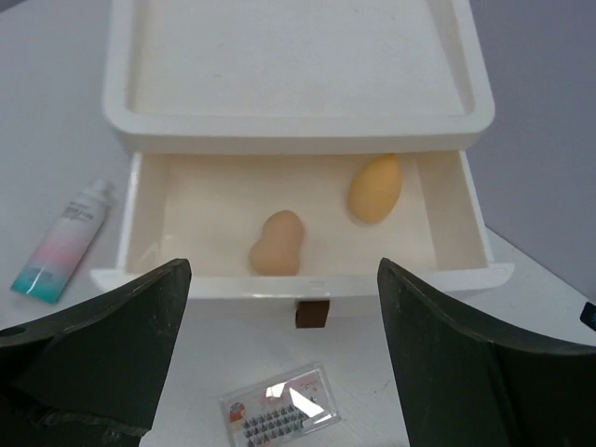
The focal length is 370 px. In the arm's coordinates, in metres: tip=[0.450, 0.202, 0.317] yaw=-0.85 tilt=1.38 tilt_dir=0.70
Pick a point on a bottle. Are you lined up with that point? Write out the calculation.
Bottle: pixel (42, 279)
Where the gripper would land, going straight down: (268, 366)
Error right in the image ≈ -0.247 m
Error up in the image ≈ 0.077 m
Image right, in the arm's axes = (cos(yaw), sin(yaw)) = (cos(-0.85), sin(-0.85)) = (0.660, -0.751)
Image up, in the arm's axes = (-sin(yaw), cos(yaw)) = (0.751, 0.660)
Move = error right × image right + error up × image up = -0.247 × (0.660, -0.751) + 0.077 × (0.751, 0.660) = (-0.105, 0.236) m
Goal = tip + move = (0.450, 0.202) + (-0.105, 0.236) = (0.345, 0.438) m
Length of the move = √((-0.105)² + 0.236²) = 0.258 m
Lined up (within 0.02 m)? 0.258 ≥ 0.02, so no
